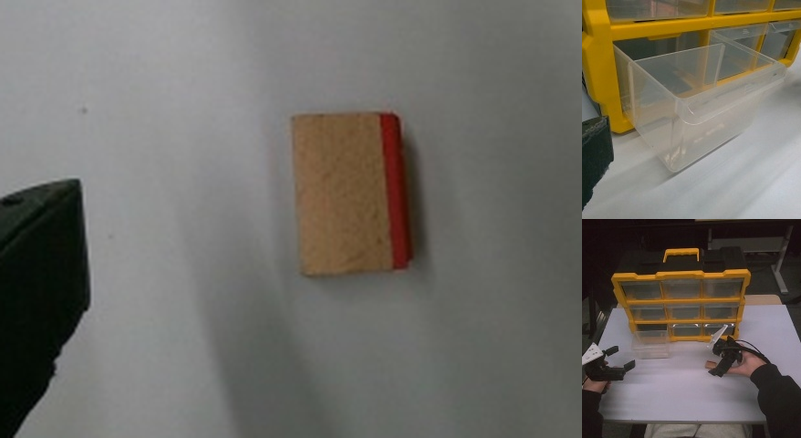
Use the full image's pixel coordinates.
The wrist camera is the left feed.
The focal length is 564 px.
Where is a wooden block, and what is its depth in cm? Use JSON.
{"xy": [352, 192], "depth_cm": 12.2}
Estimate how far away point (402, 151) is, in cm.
12.6
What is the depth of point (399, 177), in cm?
12.3
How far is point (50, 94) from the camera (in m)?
0.14
